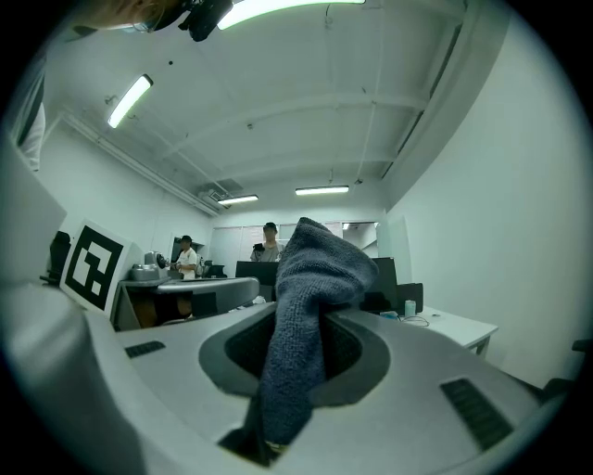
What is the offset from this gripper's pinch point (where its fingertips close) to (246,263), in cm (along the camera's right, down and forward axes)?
(-50.4, 25.0, 128.7)

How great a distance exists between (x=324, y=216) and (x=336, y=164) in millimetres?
1379

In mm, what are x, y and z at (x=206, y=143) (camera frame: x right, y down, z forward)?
(-1907, -1942, 2391)

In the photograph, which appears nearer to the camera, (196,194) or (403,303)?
(403,303)

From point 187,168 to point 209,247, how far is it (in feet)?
8.245

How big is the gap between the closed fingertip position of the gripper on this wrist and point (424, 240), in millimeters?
2665

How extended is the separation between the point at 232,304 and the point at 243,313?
2.47 inches

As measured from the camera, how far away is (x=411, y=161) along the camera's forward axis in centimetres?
214.2

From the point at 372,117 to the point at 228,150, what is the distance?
2.887 m

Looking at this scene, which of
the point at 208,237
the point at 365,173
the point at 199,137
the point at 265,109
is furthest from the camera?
the point at 208,237

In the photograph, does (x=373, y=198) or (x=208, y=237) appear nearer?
(x=373, y=198)

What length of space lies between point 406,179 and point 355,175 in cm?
147.2

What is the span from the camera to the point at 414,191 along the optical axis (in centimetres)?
196.7

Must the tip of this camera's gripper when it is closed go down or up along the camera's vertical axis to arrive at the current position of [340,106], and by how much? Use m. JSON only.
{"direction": "up", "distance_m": 2.139}

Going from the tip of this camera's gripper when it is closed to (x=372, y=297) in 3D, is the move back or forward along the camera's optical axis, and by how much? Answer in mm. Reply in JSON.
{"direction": "forward", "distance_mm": 701}

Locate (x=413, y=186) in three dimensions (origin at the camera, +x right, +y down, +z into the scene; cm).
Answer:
(210.6, -85.0, 197.4)

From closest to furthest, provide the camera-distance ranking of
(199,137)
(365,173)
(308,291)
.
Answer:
(308,291)
(199,137)
(365,173)

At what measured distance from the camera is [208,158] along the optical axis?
9.332 ft

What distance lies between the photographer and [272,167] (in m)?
3.141

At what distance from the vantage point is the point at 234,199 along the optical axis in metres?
3.387

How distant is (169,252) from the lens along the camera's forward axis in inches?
115.52

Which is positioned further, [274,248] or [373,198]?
[373,198]

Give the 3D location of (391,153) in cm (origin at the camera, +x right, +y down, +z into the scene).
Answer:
(222.5, -185.7, 259.4)

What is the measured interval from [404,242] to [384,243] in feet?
1.418

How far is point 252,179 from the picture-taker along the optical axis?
153.90 inches

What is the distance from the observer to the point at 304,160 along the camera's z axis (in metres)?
2.975

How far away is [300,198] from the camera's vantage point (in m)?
3.952
